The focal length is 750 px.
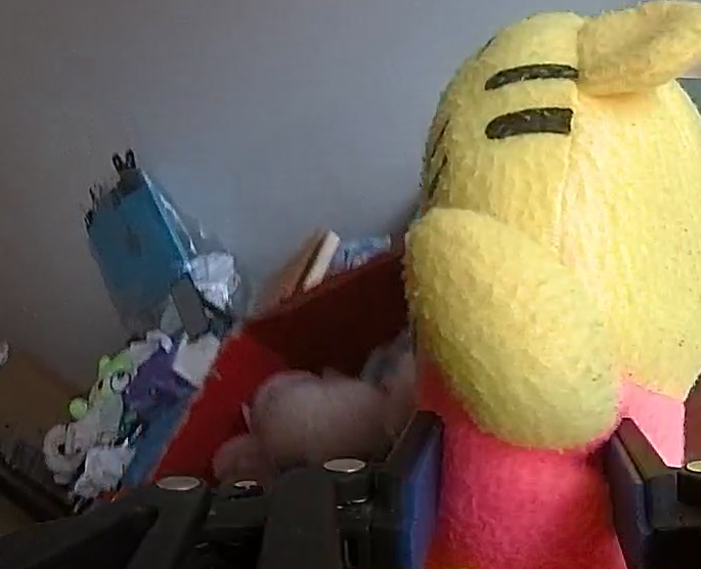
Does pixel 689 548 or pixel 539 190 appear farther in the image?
pixel 539 190

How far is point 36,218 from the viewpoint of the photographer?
54.92 inches

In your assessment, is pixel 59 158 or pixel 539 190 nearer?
pixel 539 190

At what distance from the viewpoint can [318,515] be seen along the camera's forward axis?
0.281 feet

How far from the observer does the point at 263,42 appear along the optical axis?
893 mm

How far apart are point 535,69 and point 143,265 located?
1.114 meters

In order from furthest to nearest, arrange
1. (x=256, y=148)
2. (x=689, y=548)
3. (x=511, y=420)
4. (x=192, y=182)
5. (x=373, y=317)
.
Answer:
1. (x=192, y=182)
2. (x=256, y=148)
3. (x=373, y=317)
4. (x=511, y=420)
5. (x=689, y=548)

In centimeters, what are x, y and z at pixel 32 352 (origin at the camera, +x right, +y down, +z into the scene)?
(-83.1, 17.7, 185.7)

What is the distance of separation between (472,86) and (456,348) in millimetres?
54

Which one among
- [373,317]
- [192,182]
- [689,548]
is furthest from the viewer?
[192,182]

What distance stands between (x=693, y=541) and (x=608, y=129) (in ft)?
0.236

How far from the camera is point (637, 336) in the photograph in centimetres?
12.1

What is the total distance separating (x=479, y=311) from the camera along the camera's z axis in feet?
0.358

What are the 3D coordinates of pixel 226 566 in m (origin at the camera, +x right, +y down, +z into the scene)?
(-0.017, 0.035, 0.090)

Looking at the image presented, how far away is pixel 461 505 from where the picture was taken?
4.56 inches

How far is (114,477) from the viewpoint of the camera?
3.295ft

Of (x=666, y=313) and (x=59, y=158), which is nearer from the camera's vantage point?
(x=666, y=313)

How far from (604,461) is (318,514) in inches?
2.01

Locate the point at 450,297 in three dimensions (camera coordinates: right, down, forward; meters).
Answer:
(0.015, 0.002, 0.112)

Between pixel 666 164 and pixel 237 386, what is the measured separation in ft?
1.553

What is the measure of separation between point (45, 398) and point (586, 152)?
4.873 feet

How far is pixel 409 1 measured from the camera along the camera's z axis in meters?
0.772

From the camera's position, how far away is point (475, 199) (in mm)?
125
